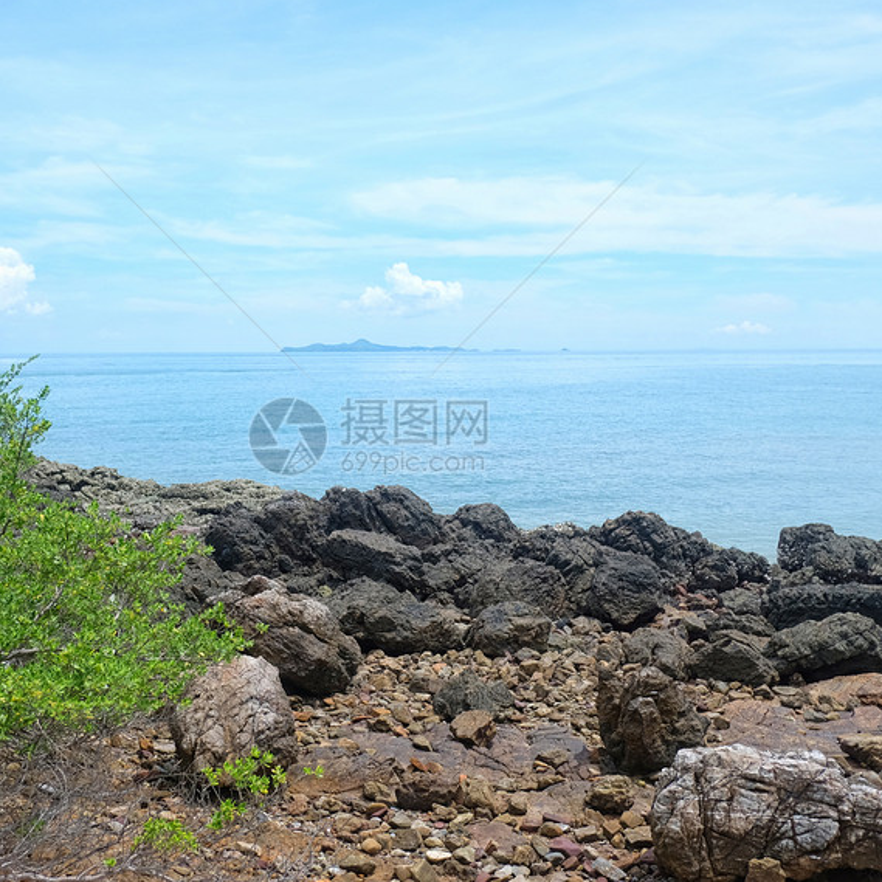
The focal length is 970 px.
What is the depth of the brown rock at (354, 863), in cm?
697.7
